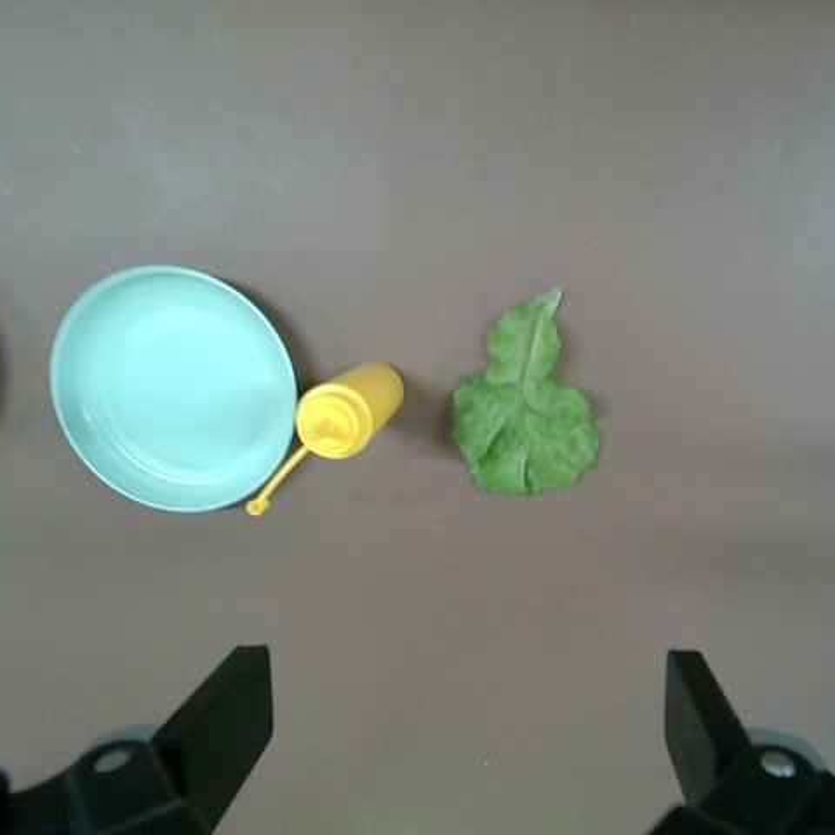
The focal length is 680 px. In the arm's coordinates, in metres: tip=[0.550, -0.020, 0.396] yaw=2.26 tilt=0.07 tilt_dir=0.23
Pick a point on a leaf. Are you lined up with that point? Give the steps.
Leaf: pixel (524, 430)
Going straight down, the gripper lands at: (515, 410)
Offset right in the image: about 0.007 m
Offset up in the image: about -0.016 m
Image right, in the arm's axes = (cos(yaw), sin(yaw)) = (cos(2.26), sin(2.26)) = (-0.636, 0.772)
Image up, in the arm's axes = (-sin(yaw), cos(yaw)) = (-0.772, -0.636)
Move = offset right * image right + offset up * image up = 0.007 * (-0.636, 0.772) + (-0.016) * (-0.772, -0.636) = (0.008, 0.016) m
Target = tip + move = (0.550, -0.020) + (0.008, 0.016) = (0.558, -0.004) m
Distance to move = sqrt(0.008^2 + 0.016^2) = 0.018 m
Lined up (within 0.02 m)? 0.018 < 0.02, so yes
